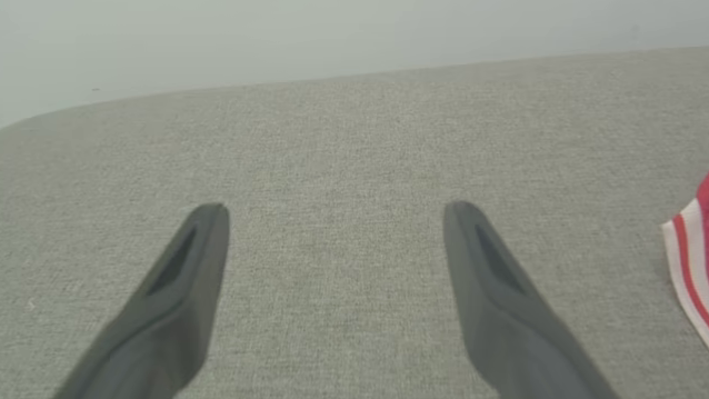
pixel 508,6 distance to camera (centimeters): 58
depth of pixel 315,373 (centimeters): 21
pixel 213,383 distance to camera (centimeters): 21
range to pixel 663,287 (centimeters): 22
